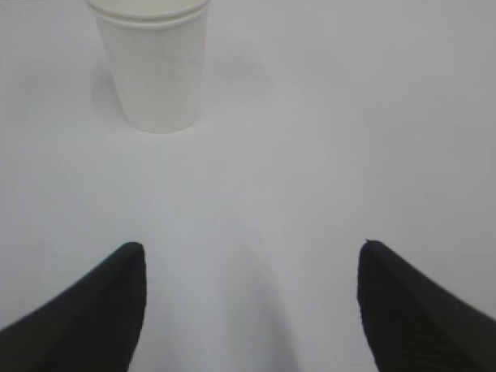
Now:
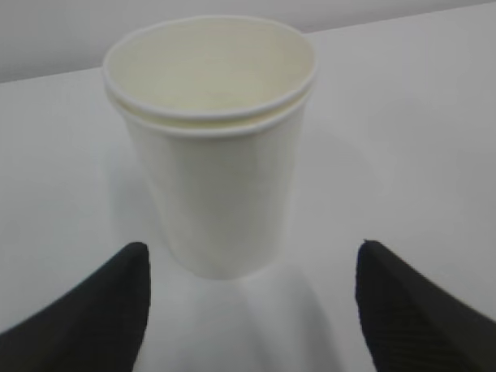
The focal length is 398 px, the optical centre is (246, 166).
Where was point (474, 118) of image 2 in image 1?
[363, 63]
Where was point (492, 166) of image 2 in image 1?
[355, 94]
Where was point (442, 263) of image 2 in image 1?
[290, 140]
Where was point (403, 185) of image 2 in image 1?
[290, 98]
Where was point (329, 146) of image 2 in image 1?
[252, 70]
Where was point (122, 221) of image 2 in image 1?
[99, 96]
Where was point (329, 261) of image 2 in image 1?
[222, 131]
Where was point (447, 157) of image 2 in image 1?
[328, 86]
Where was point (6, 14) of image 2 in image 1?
out of view
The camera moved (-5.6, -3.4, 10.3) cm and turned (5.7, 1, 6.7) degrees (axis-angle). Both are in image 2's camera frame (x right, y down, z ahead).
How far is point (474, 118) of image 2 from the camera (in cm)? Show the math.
In image 1: (363, 63)
Lens distortion: small
With the camera's turn undone = (363, 63) rotated by (-5.7, -1, -6.7) degrees = (343, 93)
Disparity in x = 343 - 474 = -131 px
Pixels from centre = 343 - 246 = 97 px
Depth = (focal length * move right - pixels from centre * move ahead) / disparity = (398 * (-5.6) - 97 * 10.3) / (-131) = (-2228.8 - 999.1) / (-131) = -3227.9 / (-131) = 24.6 cm
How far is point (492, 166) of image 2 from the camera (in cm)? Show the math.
In image 1: (355, 94)
Lens distortion: small
With the camera's turn undone = (355, 94) rotated by (-5.7, -1, -6.7) degrees = (339, 123)
Disparity in x = 339 - 492 = -153 px
Pixels from centre = 339 - 246 = 93 px
Depth = (focal length * move right - pixels from centre * move ahead) / disparity = (398 * (-5.6) - 93 * 10.3) / (-153) = (-2228.8 - 957.9) / (-153) = -3186.7 / (-153) = 20.8 cm
